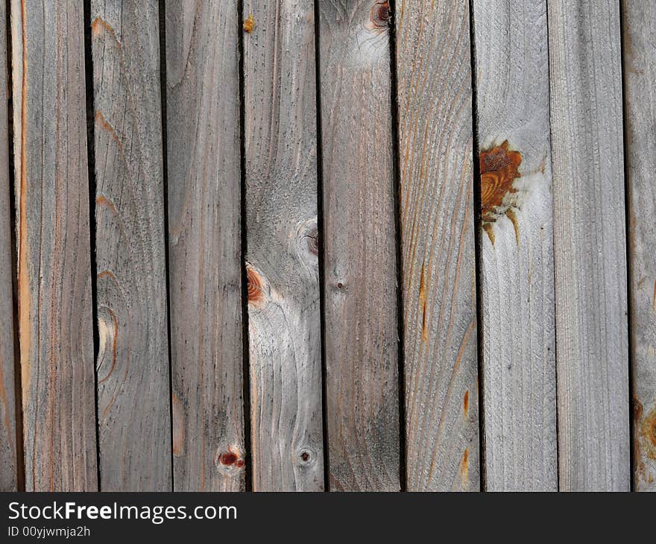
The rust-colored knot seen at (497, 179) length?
62 mm
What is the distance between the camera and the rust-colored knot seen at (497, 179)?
723 mm
